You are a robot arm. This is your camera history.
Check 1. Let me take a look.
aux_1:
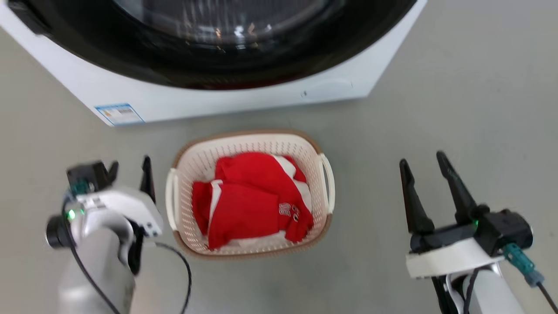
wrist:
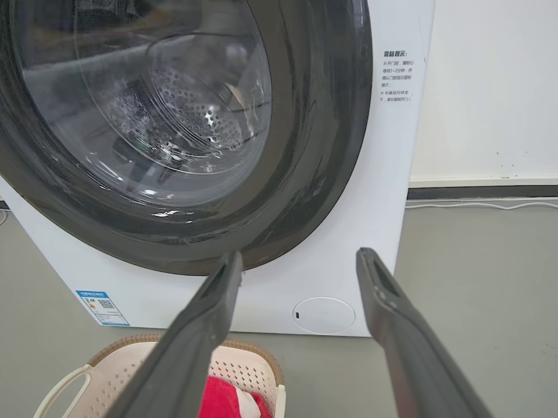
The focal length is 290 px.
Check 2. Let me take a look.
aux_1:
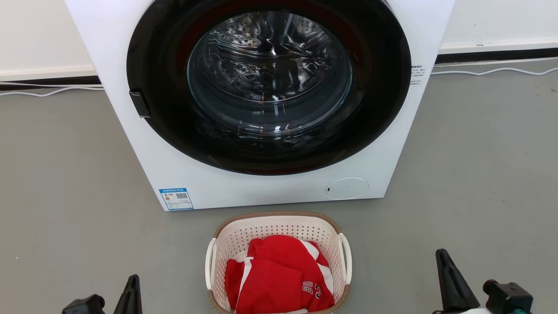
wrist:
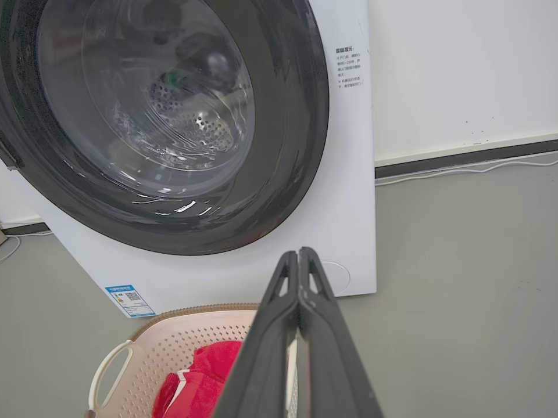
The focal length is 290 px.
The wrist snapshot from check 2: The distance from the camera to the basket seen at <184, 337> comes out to 578 millimetres.
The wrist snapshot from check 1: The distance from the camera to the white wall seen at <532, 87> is 788 millimetres.
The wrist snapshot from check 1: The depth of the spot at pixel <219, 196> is 401 millimetres.
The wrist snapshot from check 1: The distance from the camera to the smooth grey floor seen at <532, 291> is 631 millimetres.
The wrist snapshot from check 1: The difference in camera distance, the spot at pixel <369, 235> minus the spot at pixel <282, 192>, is 86 millimetres.
